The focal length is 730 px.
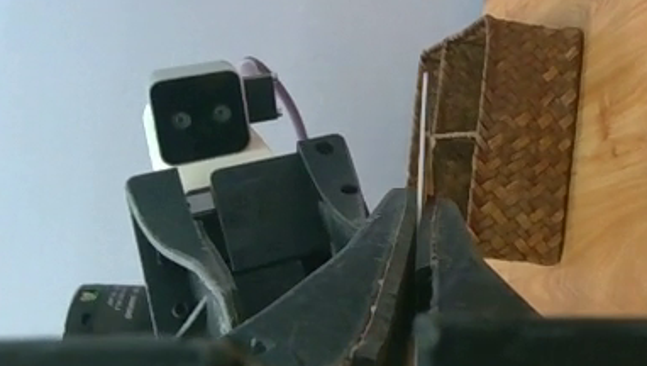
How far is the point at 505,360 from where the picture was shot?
0.033 meters

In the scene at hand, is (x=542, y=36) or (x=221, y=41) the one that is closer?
(x=542, y=36)

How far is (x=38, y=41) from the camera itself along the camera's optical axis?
85.1 cm

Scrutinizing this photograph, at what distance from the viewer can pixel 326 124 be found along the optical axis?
864 millimetres

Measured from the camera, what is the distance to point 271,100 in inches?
14.16

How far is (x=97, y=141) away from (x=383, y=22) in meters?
0.351

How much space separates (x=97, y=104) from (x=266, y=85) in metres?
0.540

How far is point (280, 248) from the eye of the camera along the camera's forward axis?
12.44 inches

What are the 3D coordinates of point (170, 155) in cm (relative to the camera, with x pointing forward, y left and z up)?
(35.3, 6.9, 1.4)

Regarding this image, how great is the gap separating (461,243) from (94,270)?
76.9cm

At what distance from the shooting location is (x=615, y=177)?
1.548 ft

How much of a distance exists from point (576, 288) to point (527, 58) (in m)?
0.177

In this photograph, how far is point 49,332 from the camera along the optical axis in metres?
0.819

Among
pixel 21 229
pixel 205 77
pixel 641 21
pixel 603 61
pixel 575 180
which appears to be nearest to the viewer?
pixel 205 77

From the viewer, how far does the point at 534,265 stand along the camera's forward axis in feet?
1.998

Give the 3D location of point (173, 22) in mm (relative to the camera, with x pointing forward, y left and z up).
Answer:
(865, 169, 186)

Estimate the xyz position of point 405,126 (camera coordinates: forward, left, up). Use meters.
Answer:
(0.870, -0.100, 0.068)

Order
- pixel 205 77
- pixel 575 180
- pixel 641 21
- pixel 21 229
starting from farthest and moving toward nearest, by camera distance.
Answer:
pixel 21 229
pixel 575 180
pixel 641 21
pixel 205 77

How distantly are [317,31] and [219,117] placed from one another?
544 mm

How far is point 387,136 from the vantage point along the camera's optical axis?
867 mm

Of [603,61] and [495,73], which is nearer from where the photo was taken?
[603,61]

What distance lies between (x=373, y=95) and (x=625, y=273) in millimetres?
474

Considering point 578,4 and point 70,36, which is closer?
point 578,4
